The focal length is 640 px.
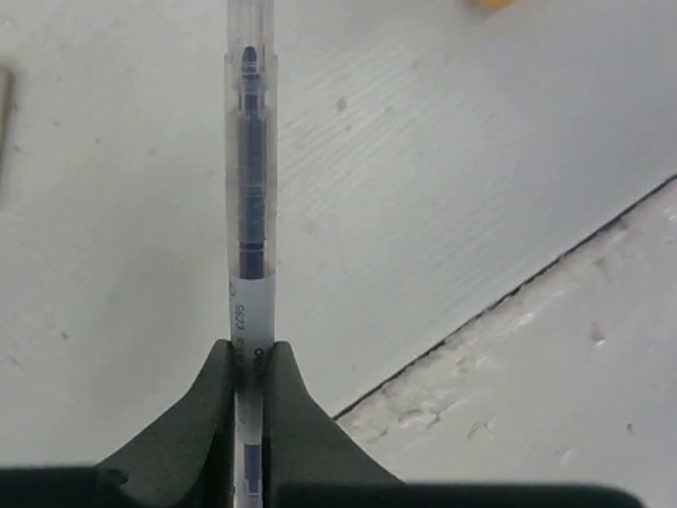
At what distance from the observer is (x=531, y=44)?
0.860 feet

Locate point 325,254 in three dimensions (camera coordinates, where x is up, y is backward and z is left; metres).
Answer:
(0.000, -0.267, 0.006)

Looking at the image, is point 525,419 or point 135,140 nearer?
point 135,140

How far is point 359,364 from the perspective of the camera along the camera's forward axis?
28.6cm

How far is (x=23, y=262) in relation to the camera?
23.9 cm

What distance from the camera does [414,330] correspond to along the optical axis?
287mm

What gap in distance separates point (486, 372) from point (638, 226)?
0.094m

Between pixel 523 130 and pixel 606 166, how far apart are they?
0.143 feet

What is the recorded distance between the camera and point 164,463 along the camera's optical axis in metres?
0.076

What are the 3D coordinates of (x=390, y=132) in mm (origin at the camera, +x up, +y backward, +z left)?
(49, -259, -20)

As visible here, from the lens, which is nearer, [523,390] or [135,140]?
[135,140]

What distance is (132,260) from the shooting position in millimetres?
249

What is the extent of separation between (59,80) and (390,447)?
212mm

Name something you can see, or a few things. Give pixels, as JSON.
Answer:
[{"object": "clear pen", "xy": [249, 163]}]

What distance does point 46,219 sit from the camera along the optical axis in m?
0.236

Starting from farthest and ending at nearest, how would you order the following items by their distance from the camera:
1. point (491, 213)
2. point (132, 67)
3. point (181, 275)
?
point (491, 213), point (181, 275), point (132, 67)

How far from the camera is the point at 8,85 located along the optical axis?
8.52 inches

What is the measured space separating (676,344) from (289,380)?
0.870 feet
